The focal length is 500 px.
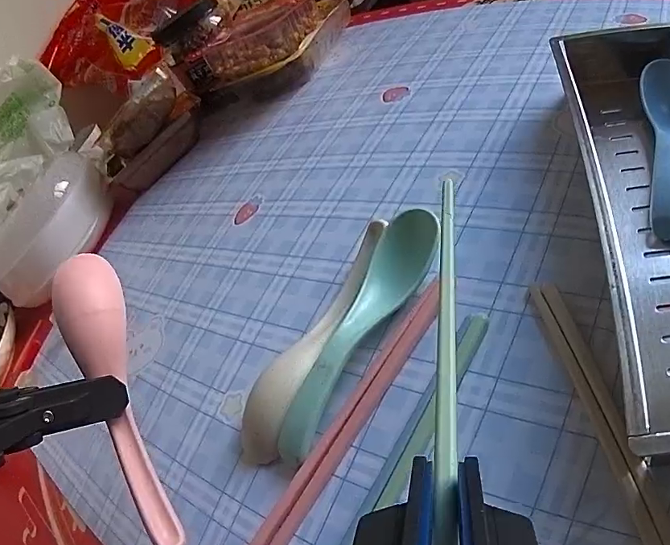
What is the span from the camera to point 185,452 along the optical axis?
27.7 cm

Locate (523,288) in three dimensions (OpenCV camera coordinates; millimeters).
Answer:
(91, 7, 229)

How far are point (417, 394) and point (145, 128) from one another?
1.473ft

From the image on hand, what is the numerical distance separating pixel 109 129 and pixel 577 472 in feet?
1.853

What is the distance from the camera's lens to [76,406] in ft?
0.614

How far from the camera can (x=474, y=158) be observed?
1.015ft

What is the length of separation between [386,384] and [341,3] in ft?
1.651

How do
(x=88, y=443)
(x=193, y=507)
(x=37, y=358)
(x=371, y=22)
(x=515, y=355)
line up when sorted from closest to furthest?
(x=515, y=355) → (x=193, y=507) → (x=88, y=443) → (x=37, y=358) → (x=371, y=22)

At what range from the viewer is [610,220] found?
0.180 meters

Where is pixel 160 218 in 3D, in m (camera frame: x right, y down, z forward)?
(-0.184, -0.059, 0.495)

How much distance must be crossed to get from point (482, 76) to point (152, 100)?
35.2cm

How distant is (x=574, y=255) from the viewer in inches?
8.88

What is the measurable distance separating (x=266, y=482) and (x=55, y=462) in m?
0.241

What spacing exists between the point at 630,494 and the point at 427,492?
0.101m

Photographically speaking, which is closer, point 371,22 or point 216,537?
point 216,537

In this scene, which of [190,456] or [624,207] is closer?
[624,207]

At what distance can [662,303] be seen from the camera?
7.24 inches

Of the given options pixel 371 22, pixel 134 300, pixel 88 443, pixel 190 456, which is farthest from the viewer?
pixel 371 22

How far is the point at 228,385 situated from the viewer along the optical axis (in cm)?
29.1

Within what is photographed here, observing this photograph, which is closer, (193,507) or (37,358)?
(193,507)

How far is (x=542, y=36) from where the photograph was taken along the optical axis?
379mm

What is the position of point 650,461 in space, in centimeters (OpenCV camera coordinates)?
(11.6, 6.9, 14.7)

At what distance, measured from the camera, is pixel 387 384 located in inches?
9.09
